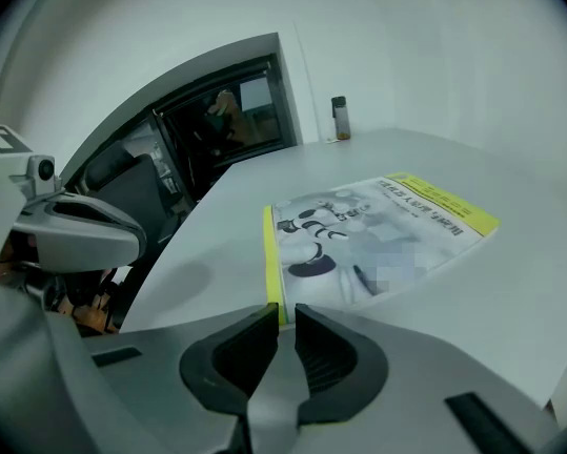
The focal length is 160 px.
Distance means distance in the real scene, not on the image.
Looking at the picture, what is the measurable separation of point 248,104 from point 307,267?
155.4cm

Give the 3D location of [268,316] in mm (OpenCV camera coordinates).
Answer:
(-9, 56, 91)

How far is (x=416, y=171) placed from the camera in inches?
10.06

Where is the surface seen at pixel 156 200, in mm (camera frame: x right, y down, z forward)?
(-726, -151, 761)

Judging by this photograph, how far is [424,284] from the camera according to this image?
3.69 inches

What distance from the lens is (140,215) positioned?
733 mm

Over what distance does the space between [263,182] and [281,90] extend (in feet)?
2.882

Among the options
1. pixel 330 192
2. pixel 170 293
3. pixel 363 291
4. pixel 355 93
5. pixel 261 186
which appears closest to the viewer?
pixel 363 291

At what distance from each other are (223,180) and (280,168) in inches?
8.98

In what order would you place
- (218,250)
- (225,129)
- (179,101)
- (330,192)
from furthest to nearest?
(225,129)
(179,101)
(330,192)
(218,250)

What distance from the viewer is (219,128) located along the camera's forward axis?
4.427 ft

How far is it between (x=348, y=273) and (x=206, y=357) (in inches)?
4.43

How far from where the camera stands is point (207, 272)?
0.591ft

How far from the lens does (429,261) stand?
106 mm

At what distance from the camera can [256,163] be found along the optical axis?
25.34 inches

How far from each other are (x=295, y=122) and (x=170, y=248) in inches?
37.41

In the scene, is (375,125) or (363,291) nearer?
(363,291)

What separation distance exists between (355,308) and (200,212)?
0.365m

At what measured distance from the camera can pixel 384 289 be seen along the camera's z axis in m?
0.103

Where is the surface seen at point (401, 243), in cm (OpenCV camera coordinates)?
(11.3, 1.6, 13.1)

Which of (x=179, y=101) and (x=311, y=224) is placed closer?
(x=311, y=224)

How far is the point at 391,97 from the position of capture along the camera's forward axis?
64.6 centimetres

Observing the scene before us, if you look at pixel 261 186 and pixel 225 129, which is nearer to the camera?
pixel 261 186
